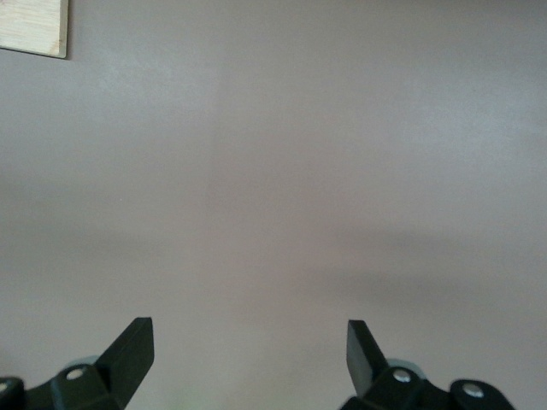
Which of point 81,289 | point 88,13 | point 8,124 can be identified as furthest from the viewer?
point 81,289

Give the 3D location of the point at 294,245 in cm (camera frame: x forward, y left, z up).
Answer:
(55.0, -3.1, -6.5)

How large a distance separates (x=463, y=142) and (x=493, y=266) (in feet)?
0.719

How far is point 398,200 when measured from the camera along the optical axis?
0.532 metres

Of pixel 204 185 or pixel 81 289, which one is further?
pixel 81 289

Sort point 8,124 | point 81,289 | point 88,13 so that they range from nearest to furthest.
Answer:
point 88,13, point 8,124, point 81,289

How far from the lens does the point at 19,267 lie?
1.853 ft

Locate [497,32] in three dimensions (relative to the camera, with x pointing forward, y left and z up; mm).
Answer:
(480, -324, 256)

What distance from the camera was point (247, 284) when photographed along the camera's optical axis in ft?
1.856

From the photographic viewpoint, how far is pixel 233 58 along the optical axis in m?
0.493

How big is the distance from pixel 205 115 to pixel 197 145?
0.158ft

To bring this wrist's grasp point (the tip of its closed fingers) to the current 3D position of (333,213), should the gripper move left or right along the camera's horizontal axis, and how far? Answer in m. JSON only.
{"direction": "right", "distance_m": 0.105}

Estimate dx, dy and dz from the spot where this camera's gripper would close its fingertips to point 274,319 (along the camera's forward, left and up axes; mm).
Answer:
(414, -9, -137)

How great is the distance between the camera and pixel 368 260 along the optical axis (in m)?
0.554

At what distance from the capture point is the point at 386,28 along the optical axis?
0.482 m

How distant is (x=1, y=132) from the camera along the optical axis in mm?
520

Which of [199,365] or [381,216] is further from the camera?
[199,365]

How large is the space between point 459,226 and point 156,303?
52.8 cm

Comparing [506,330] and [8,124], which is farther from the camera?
[506,330]

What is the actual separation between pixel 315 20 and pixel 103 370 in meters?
0.508

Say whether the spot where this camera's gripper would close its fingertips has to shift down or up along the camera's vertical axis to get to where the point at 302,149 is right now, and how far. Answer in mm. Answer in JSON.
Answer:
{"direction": "up", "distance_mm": 148}

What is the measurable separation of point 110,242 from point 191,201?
15.7cm

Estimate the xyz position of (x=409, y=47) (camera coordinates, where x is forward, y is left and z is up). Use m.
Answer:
(0.486, -0.199, 0.236)

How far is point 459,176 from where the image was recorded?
0.523 meters

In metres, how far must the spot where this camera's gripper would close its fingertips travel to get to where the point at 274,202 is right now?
0.378

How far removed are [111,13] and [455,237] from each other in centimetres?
63.9

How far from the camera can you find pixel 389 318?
57.4 centimetres
